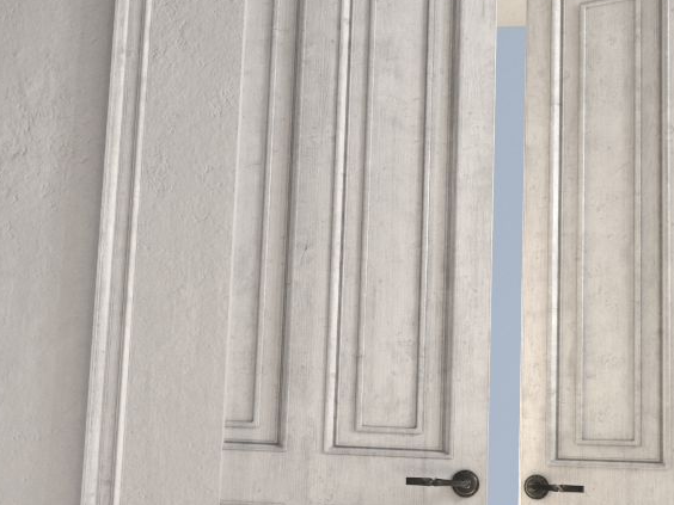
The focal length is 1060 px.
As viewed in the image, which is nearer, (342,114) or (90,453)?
(90,453)

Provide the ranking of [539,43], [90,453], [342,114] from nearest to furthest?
1. [90,453]
2. [342,114]
3. [539,43]

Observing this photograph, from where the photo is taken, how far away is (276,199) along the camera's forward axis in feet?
10.9

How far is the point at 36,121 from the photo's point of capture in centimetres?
342

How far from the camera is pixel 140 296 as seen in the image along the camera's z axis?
10.7 feet

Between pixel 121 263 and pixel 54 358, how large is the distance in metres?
0.36

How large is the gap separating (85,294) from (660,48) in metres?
2.00

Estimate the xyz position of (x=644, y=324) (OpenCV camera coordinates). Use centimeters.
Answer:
(96, 23, 338)

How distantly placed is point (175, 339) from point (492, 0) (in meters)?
1.43

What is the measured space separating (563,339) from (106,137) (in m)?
1.60

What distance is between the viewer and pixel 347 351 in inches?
126

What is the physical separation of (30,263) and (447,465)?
1.44 metres

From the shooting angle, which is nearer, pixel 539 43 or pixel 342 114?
pixel 342 114

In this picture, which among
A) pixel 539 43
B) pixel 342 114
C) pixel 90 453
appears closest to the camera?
pixel 90 453

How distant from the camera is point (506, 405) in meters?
43.5

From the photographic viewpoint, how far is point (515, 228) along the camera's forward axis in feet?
141

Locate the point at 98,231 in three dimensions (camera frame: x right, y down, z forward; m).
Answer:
(-0.75, -0.07, 3.32)

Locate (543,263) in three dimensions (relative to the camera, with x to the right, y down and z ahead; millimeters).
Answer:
(679, 38, 3559)

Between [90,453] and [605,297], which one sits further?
[605,297]

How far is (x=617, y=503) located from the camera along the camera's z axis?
328cm

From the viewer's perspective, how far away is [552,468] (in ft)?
11.1

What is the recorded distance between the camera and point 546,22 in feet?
12.3

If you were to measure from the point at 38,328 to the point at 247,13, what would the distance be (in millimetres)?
1211
